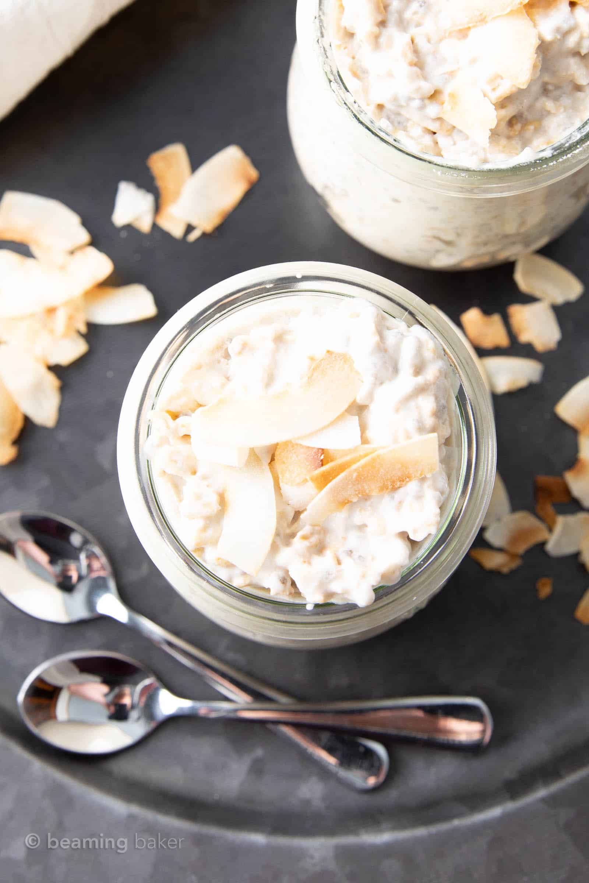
the coconut flake at <547, 280> grasp width = 11mm.
the spoon handle at <373, 717> ↔ the golden toasted coconut flake at <284, 407> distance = 103mm.
far object the spoon handle at <373, 717> vs the glass jar at <258, 603> = The spoon handle.
the golden toasted coconut flake at <284, 407> actual length = 36mm.
the mason jar of overnight oats at <388, 411> grip opening = 85mm.
camera depth of the golden toasted coconut flake at <284, 407> = 252mm.
depth of the metal spoon at <145, 704> = 315mm.
the spoon handle at <373, 717> length estimate = 83mm.
